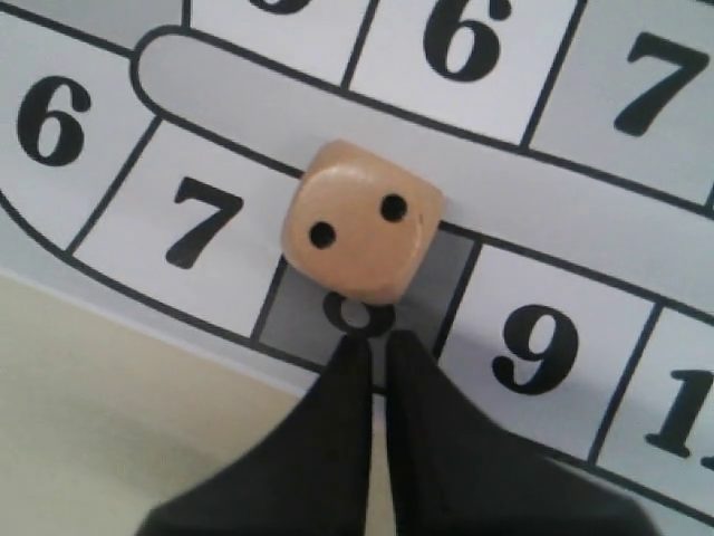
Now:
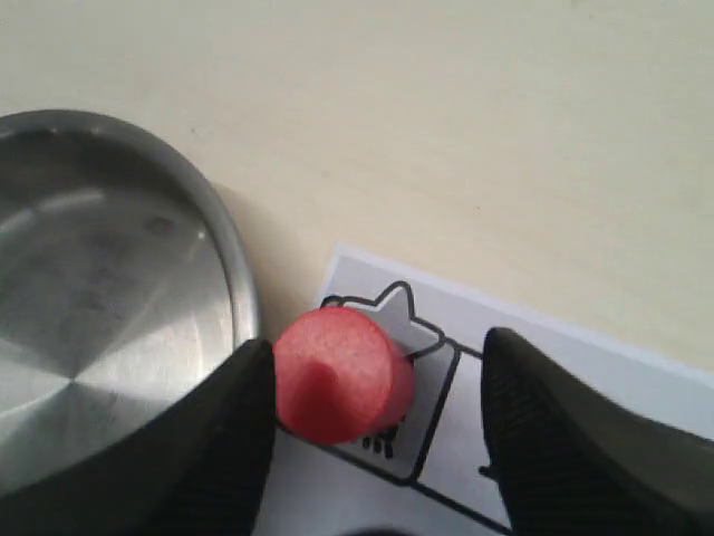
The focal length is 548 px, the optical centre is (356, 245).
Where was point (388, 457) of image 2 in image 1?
out of view
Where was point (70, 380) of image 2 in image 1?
out of view
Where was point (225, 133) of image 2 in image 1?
out of view
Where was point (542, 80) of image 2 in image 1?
out of view
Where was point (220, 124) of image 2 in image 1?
out of view
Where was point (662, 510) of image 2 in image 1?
on the gripper
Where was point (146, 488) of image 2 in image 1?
on the gripper
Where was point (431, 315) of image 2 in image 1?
out of view
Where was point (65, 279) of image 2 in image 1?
out of view
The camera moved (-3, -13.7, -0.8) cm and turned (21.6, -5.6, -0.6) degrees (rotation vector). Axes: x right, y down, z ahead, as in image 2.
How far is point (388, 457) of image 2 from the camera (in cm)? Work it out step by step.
In image 1: out of view, so can't triangulate
Depth by eye ≈ 18.3 cm
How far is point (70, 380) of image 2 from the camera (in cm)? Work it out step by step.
In image 1: out of view, so can't triangulate
Depth by eye ≈ 21.0 cm
